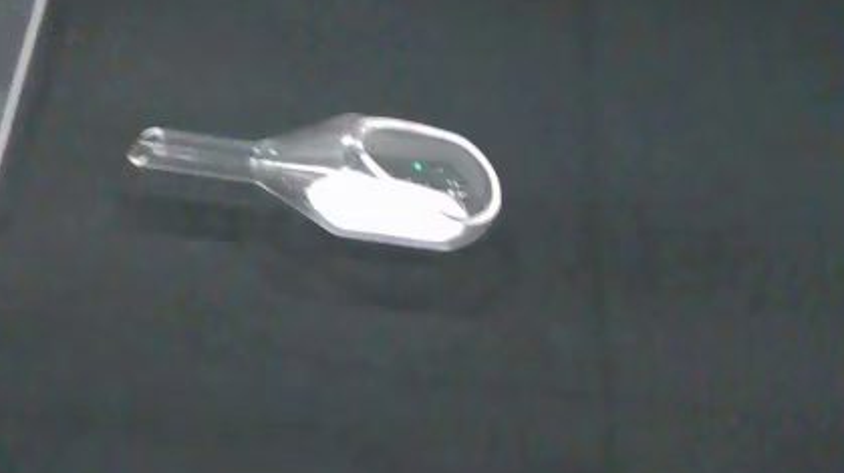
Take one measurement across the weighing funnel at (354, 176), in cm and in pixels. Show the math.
True size: about 11.1 cm
Edges: (133, 145), (500, 197)
Size in the image = sqrt((500 - 133)^2 + (197 - 145)^2) = 371 px
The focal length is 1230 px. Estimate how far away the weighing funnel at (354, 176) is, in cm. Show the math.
Distance from the camera = focal length * true size / size in the image = 1230 * 11.1 / 371 = 36.8 cm
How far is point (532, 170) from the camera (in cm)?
38.7
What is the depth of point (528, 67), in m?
0.412
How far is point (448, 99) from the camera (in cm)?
39.8
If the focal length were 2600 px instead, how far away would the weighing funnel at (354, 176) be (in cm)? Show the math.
Distance from the camera = focal length * true size / size in the image = 2600 * 11.1 / 371 = 77.8 cm
